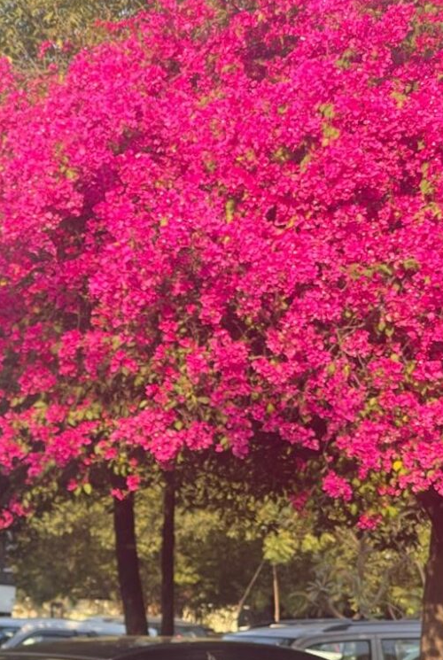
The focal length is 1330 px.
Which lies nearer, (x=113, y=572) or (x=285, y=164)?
(x=285, y=164)

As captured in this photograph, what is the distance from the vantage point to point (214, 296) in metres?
9.03

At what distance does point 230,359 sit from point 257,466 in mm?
3980

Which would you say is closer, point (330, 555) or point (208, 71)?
point (208, 71)

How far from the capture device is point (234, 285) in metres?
8.99

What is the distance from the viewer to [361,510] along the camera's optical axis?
1153 cm

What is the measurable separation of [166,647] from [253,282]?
2.85m

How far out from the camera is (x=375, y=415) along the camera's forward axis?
8.93m

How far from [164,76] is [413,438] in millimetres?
3580

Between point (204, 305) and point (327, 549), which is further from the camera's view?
point (327, 549)

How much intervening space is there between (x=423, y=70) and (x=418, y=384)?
248cm

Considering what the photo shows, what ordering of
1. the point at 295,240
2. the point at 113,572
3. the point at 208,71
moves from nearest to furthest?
the point at 295,240, the point at 208,71, the point at 113,572

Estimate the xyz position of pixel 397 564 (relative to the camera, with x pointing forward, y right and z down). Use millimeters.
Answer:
(34407, 4565, 6093)

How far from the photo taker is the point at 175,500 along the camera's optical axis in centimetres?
1656

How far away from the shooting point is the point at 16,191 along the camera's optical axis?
31.7 feet

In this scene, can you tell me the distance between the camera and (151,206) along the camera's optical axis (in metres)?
9.27

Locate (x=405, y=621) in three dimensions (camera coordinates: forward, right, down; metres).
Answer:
(15.18, 2.11, 3.34)

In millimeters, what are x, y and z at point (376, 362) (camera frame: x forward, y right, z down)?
(8939, 1043, 221)

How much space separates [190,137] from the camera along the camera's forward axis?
31.5 feet

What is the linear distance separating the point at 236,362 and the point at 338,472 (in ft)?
5.41

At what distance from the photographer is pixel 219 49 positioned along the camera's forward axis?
10.5m

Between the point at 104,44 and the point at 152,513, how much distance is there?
2365 centimetres

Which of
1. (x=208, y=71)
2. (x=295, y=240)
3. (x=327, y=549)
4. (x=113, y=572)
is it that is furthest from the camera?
(x=113, y=572)
